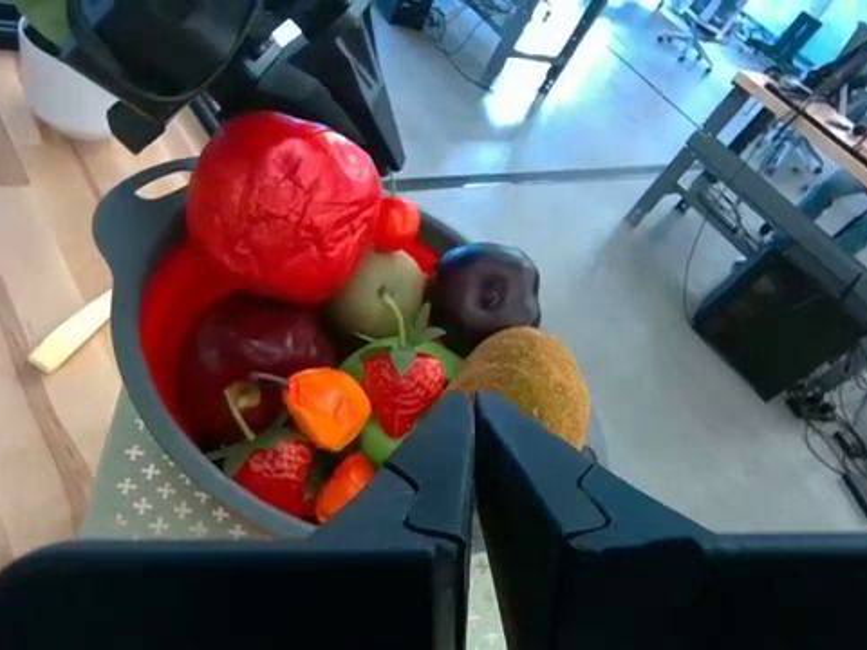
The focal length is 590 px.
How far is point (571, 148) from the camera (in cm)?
333.2
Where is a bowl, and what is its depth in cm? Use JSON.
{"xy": [125, 271], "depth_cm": 21.7}
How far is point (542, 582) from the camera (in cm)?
6.7
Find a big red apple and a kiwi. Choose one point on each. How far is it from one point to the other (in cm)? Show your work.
Big red apple: at (284, 204), depth ≈ 22.4 cm
Kiwi: at (526, 378), depth ≈ 21.6 cm
Gap across the image ≈ 11.2 cm
Depth gap = 22.4 − 21.6 = 0.8 cm
Total distance = √(gap across the image² + depth gap²) = √(11.2² + 0.8²) = 11.2 cm
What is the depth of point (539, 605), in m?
0.07
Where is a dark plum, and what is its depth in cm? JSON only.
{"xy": [484, 286], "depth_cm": 27.1}
